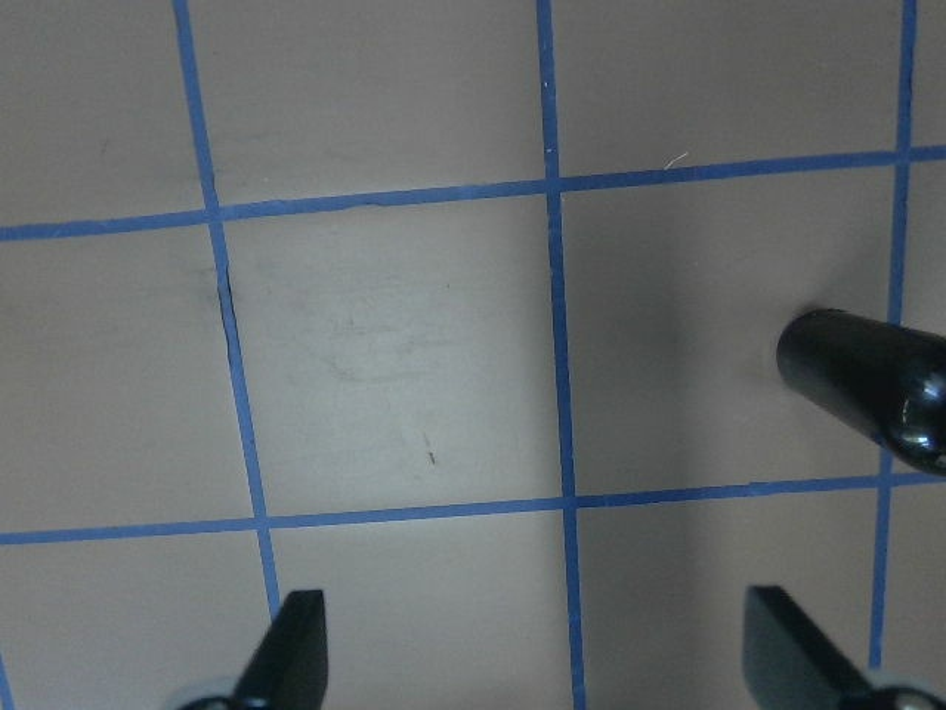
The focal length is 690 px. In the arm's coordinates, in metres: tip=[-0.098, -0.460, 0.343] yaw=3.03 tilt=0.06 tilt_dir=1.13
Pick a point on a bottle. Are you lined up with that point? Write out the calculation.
Bottle: pixel (875, 373)
Where the gripper would land: (505, 356)
Error right in the picture ≈ 0.208 m
Error up in the picture ≈ 0.004 m
Picture right, in the arm's axes = (cos(yaw), sin(yaw)) = (cos(3.03), sin(3.03)) = (-0.994, 0.111)
Picture up, in the arm's axes = (-sin(yaw), cos(yaw)) = (-0.111, -0.994)
Move = error right × picture right + error up × picture up = 0.208 × (-0.994, 0.111) + 0.004 × (-0.111, -0.994) = (-0.207, 0.019) m
New position = tip + move = (-0.098, -0.460) + (-0.207, 0.019) = (-0.305, -0.441) m
Distance to move = √((-0.207)² + 0.019²) = 0.208 m
Lined up (within 0.02 m)? 0.208 ≥ 0.02, so no
